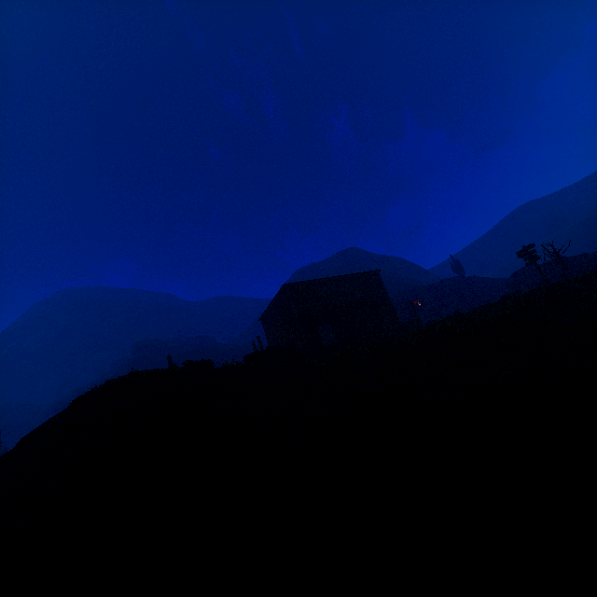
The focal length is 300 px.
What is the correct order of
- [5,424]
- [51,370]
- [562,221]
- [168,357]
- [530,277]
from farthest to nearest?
[51,370] → [562,221] → [5,424] → [530,277] → [168,357]

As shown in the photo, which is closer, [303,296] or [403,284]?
[303,296]

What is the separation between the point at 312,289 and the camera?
25391mm

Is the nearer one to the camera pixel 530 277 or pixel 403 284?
pixel 530 277

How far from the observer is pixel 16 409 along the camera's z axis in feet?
185

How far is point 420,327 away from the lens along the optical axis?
17.1 metres

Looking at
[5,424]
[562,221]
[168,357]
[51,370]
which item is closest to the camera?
[168,357]

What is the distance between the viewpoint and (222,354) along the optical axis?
5181cm

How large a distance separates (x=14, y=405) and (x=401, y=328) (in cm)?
7311

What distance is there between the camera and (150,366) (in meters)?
51.2

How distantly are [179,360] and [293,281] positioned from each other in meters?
37.5

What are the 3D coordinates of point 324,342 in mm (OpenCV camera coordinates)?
(2820, 4871, 32812)

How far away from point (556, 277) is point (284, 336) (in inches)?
1119

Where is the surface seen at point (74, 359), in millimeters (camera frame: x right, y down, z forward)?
(-58293, 15876, 77562)

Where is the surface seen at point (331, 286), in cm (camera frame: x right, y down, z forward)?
(291, -103, 2627)

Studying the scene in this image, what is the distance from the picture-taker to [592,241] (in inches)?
2101

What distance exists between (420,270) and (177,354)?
2143 inches

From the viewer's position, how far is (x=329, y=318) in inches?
977

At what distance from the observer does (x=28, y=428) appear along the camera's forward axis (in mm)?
53000

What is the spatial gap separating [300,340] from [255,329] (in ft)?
171

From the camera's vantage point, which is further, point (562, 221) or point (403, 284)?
point (562, 221)

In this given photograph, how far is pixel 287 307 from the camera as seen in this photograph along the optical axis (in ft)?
81.7

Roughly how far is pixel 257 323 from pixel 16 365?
6297 cm
